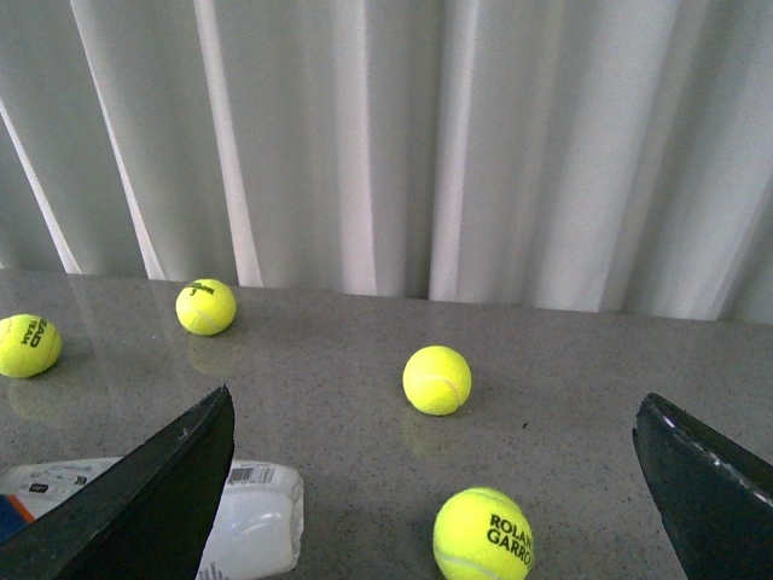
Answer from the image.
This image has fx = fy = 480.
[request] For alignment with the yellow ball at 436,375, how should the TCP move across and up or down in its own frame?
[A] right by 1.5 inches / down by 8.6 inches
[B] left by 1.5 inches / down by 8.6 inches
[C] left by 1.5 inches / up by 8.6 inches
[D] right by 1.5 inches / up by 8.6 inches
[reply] A
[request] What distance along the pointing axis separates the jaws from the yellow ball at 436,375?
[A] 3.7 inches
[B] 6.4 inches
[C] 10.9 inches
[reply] C
